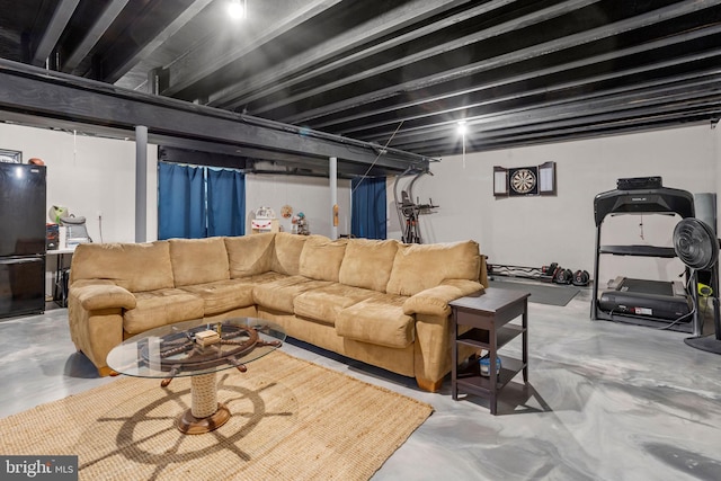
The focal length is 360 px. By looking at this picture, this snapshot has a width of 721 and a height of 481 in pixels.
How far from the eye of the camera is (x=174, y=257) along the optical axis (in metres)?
3.67

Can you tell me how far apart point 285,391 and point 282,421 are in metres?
0.37

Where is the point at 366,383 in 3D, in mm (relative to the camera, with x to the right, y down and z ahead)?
(43, 999, 2498)

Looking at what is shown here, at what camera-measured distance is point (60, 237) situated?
15.6 feet

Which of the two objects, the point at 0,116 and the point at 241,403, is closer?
the point at 241,403

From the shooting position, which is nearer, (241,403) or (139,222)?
(241,403)

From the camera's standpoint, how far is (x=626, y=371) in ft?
9.05

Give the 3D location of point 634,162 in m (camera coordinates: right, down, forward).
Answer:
(4.64, -1.32, 6.06)

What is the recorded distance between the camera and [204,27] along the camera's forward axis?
317cm

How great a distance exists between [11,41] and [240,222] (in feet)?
13.3

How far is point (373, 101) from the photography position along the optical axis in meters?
4.80

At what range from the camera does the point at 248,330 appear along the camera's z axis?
7.39 feet

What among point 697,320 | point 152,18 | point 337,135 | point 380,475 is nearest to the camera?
point 380,475

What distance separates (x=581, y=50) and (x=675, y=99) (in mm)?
2193

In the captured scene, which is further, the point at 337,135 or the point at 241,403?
the point at 337,135

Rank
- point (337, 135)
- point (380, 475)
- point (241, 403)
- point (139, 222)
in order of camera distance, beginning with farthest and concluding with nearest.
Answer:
point (337, 135)
point (139, 222)
point (241, 403)
point (380, 475)

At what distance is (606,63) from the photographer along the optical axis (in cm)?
361

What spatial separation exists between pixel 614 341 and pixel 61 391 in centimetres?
455

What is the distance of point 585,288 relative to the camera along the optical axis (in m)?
6.05

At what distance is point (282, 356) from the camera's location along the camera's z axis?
299cm

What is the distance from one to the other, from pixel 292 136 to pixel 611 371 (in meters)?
4.94

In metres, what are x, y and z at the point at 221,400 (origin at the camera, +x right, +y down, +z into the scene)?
(-0.87, 1.00, 2.24)

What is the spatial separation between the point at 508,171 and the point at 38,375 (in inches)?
300
